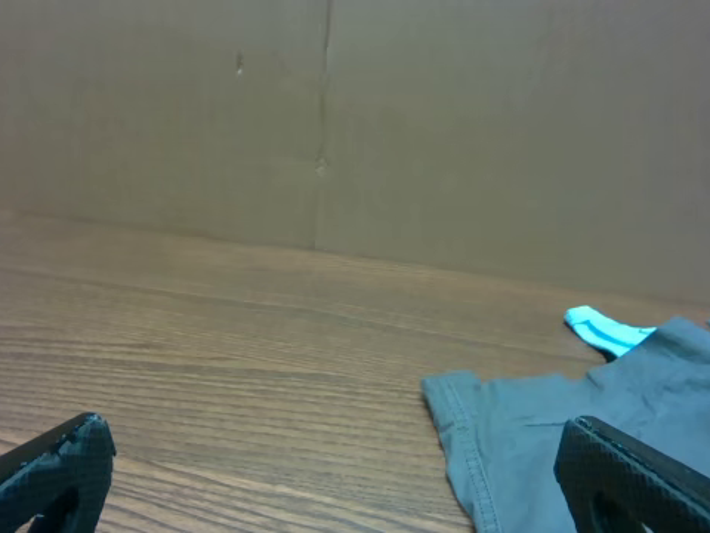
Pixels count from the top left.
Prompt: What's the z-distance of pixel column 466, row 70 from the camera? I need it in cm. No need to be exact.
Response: 53

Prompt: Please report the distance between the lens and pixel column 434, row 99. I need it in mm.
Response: 547

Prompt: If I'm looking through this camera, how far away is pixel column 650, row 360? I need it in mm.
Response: 419

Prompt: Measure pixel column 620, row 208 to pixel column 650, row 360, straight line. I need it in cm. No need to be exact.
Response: 22

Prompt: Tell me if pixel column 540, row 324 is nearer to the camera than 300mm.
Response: No.

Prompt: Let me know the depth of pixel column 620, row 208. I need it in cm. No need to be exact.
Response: 57

